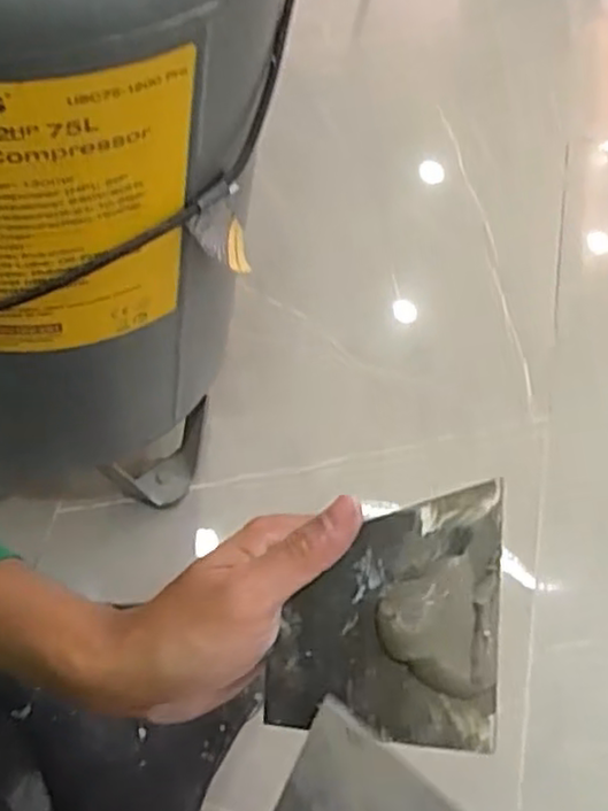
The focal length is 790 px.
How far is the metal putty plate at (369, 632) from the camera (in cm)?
33.7
